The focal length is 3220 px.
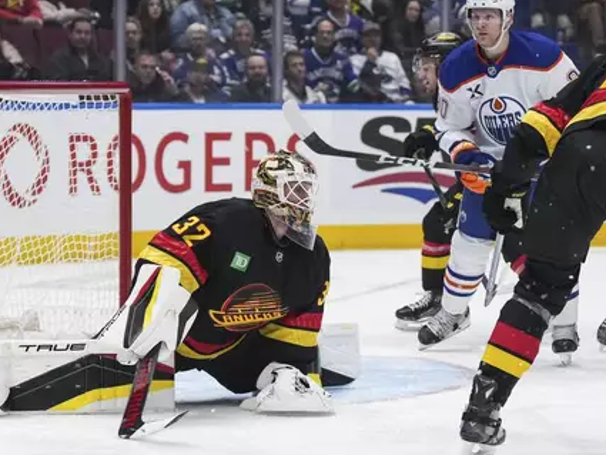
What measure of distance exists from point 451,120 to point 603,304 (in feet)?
7.76

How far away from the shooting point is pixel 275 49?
1571 centimetres

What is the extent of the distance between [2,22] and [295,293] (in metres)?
6.86

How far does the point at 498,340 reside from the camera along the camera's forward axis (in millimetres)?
6677

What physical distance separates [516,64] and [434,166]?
0.41m

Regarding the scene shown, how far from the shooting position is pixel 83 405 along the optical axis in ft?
25.6

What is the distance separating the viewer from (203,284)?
7700mm

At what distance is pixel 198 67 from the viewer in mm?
15414

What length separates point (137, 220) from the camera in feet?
48.7

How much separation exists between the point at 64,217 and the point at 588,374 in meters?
1.72

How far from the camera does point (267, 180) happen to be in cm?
767

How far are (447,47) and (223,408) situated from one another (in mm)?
3084

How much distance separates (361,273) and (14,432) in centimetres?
674

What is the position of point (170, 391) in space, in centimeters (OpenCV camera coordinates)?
(-32, 40, 783)

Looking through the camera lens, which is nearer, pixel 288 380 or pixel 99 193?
pixel 288 380

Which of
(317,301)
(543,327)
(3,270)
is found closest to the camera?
(543,327)

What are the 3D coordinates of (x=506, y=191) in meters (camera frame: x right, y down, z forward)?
(0.43, -0.08, 6.85)

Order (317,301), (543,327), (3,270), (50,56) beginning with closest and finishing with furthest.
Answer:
(543,327), (317,301), (3,270), (50,56)

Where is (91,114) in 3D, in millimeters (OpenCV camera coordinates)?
(-669, -357, 10220)

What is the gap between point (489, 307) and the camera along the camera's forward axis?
39.9ft

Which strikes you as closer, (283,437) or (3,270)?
(283,437)

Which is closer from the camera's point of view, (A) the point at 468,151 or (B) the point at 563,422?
(B) the point at 563,422

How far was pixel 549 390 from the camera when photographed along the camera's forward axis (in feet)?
28.7
